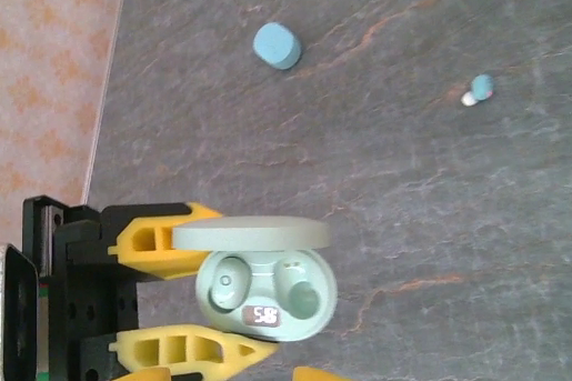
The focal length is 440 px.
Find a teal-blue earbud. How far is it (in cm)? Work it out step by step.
Location: (277, 46)
Opposite edges: (265, 62), (289, 30)
Apparent span = sqrt((289 - 265)**2 + (62 - 30)**2) = 40 px
Real span ~ 4.3 cm
Distance from the camera = focal length * real span / apparent span = 440 * 4.3 / 40 = 47.3 cm
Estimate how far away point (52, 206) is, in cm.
19.8
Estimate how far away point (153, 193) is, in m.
0.624
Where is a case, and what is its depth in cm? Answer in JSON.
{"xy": [266, 294], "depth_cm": 17.8}
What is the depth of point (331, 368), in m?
0.431
